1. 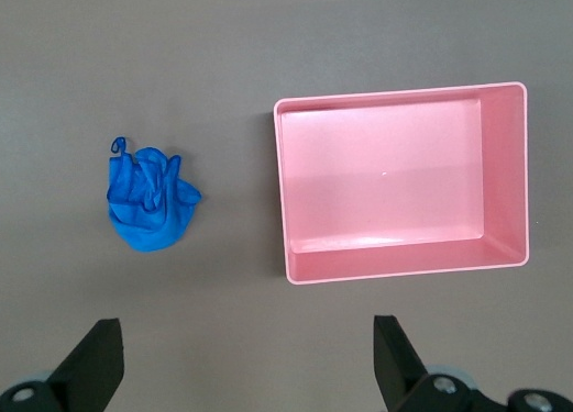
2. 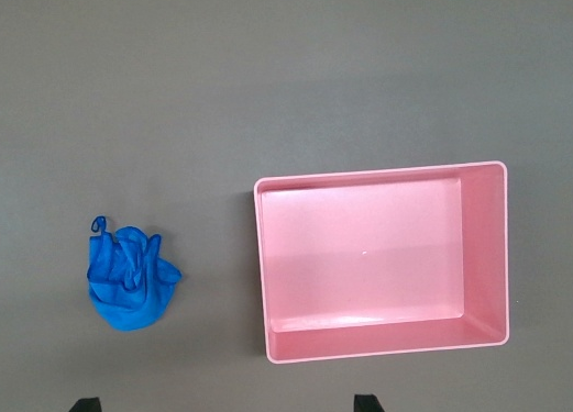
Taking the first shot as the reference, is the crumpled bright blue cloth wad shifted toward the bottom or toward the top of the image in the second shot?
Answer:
Toward the bottom.
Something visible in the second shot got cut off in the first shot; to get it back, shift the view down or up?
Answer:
Up.
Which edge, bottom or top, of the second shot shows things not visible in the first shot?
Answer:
Top.
